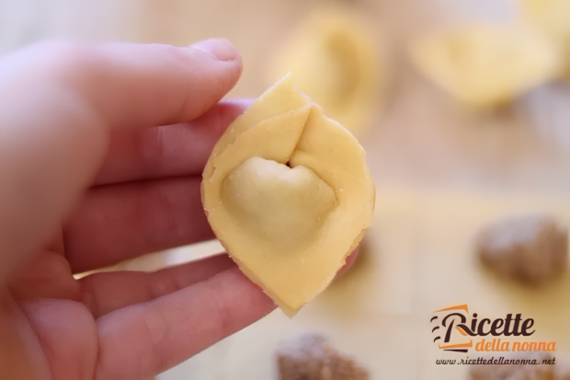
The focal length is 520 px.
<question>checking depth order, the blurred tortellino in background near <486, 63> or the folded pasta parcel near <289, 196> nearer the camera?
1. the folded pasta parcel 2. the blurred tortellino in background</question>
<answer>1</answer>
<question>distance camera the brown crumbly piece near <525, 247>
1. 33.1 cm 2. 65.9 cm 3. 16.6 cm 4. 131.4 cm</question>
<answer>3</answer>
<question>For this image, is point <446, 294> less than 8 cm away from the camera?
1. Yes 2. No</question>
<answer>2</answer>
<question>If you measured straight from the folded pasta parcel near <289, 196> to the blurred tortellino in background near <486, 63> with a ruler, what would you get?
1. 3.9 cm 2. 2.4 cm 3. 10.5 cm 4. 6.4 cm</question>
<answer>3</answer>
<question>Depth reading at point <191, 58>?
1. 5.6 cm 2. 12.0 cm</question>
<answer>2</answer>
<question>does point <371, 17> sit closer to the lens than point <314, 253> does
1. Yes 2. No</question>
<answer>2</answer>
